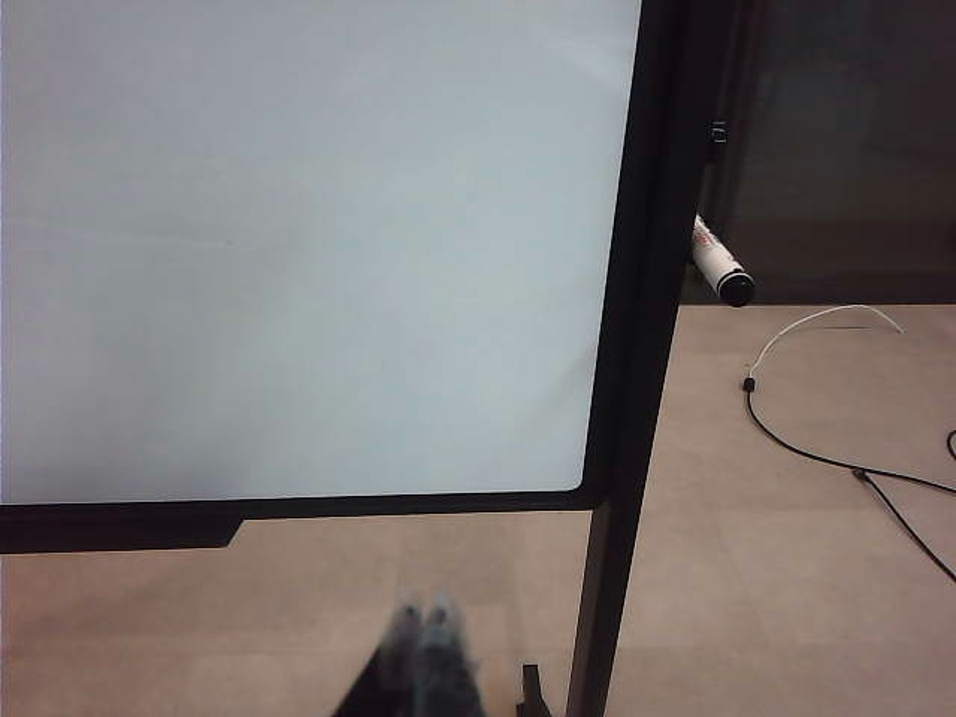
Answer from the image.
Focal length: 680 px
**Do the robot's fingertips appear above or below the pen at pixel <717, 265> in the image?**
Below.

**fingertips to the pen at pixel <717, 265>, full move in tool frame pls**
11.1 centimeters to the right; 4.7 centimeters down; 23.0 centimeters forward.

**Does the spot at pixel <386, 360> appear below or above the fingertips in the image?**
Above.

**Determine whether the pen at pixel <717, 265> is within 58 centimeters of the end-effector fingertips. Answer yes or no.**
Yes.

